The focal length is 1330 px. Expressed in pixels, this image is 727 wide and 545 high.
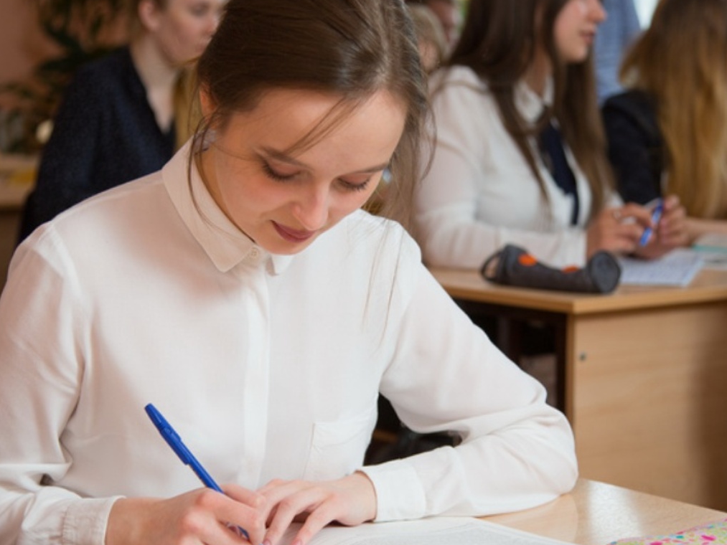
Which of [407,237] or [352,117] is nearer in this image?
[352,117]

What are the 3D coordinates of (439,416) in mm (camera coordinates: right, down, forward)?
(82, 156, 1446)

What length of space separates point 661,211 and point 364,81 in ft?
5.48

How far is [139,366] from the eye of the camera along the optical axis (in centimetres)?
128

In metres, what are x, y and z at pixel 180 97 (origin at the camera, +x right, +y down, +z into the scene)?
(-0.44, -0.43, 3.21)

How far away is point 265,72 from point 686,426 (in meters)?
1.65

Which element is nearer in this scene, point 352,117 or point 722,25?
point 352,117

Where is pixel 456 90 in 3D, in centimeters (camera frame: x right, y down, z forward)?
(20, -40, 294)

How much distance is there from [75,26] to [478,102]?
436 centimetres

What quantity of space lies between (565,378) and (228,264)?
117cm

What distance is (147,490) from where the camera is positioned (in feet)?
4.27

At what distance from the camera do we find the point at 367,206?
1.55 meters

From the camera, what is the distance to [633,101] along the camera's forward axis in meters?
3.36

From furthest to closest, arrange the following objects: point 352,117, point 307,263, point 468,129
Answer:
point 468,129 → point 307,263 → point 352,117

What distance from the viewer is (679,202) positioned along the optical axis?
10.4 feet

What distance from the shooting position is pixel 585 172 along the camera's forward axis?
121 inches

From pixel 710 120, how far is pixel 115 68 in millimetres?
1466

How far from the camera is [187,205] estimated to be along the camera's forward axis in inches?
51.4

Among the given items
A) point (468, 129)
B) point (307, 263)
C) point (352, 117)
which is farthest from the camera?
point (468, 129)

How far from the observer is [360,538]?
1168 mm

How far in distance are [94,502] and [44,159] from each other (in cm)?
202

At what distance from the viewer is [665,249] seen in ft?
9.15
